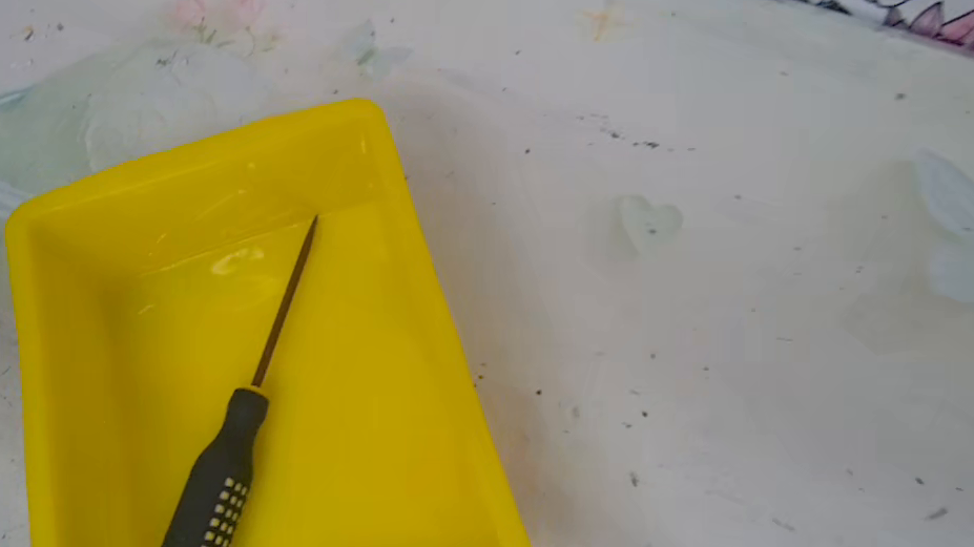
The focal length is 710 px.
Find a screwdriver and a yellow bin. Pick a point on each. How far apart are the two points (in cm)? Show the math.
Screwdriver: pixel (233, 454), depth: about 32.9 cm
Yellow bin: pixel (38, 383), depth: about 29.5 cm
Offset across the image: about 8.1 cm
Depth offset = 32.9 - 29.5 = 3.4 cm
Distance = sqrt(offset across the image^2 + depth offset^2) = sqrt(8.1^2 + 3.4^2) = 8.8 cm
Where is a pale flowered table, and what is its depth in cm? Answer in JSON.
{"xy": [851, 440], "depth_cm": 33.5}
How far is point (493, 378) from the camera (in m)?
0.36
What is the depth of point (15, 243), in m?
0.32
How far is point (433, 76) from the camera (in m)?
0.43
